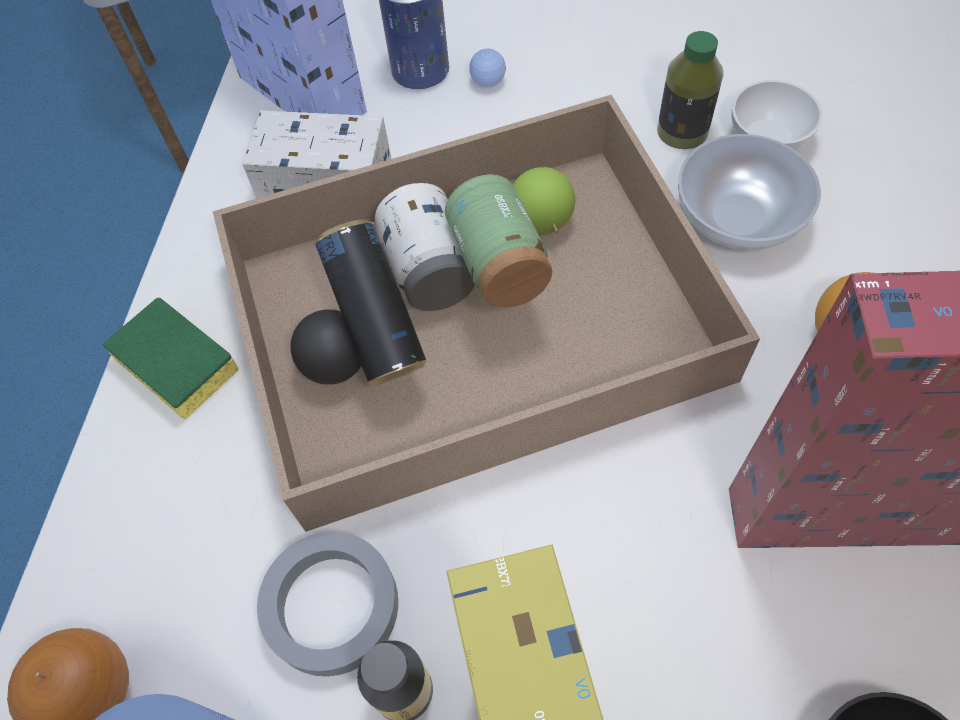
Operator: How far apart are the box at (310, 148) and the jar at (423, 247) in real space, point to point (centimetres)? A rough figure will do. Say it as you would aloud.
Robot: Eighteen centimetres.
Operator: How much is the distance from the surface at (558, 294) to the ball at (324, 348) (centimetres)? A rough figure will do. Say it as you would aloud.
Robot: Twenty-three centimetres.
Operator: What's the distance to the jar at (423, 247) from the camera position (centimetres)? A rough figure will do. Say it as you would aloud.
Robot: Seventy-five centimetres.
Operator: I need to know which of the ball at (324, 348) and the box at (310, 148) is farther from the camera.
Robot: The box.
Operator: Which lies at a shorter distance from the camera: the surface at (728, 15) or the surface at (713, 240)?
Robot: The surface at (713, 240).
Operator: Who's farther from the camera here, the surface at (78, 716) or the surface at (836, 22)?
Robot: The surface at (836, 22).
